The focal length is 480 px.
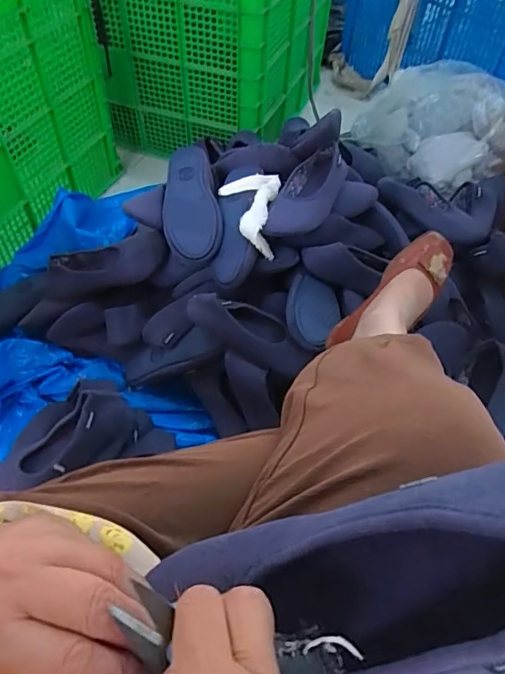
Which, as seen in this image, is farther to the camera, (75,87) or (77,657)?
(75,87)

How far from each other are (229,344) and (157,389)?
0.20 metres

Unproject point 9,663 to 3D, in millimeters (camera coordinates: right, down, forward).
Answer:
(-98, 130, 195)

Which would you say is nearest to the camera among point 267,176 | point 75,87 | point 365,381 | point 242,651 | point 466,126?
point 242,651

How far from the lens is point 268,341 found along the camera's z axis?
2.649ft

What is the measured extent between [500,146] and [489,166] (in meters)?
0.05

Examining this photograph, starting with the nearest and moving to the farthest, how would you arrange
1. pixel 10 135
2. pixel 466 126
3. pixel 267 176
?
pixel 267 176
pixel 10 135
pixel 466 126

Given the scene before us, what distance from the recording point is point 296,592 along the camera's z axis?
244 millimetres

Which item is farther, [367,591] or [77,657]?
[367,591]

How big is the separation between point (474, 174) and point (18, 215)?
3.688 feet

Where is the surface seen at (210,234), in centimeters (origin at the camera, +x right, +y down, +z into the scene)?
(-7.4, -17.9, 82.3)

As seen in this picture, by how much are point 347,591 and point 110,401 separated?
567 mm

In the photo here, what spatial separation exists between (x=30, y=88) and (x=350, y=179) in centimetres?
71.2

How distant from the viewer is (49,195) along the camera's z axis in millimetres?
1183

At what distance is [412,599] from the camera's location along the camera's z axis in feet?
0.76

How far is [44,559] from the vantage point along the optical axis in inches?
8.63

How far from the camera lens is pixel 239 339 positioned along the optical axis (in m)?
0.82

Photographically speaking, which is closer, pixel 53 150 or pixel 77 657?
pixel 77 657

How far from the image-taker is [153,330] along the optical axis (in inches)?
35.95

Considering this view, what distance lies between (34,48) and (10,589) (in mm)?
1115

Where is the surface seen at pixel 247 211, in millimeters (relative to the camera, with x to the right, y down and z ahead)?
(-9, -215, 811)

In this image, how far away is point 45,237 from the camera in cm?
112.9

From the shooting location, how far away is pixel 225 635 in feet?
0.66
